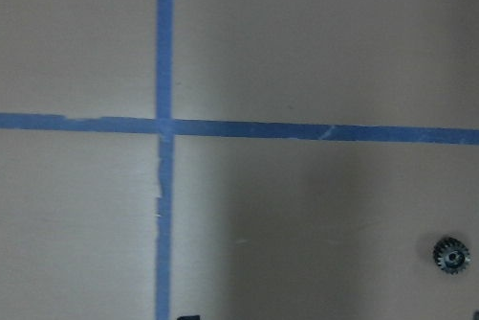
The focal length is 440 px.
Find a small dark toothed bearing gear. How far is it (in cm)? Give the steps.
Position in the image: (451, 254)
Endpoints: (437, 242), (464, 268)
Span in pixels = √((464 − 437)² + (268 − 242)²) = 37 px
Physical span ≈ 2.5 cm
Depth = focal length × physical span ÷ span in pixels = 440 × 2.5 ÷ 37 = 29.7 cm
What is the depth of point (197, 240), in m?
0.30
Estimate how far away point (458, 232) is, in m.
0.30
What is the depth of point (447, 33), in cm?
27.7
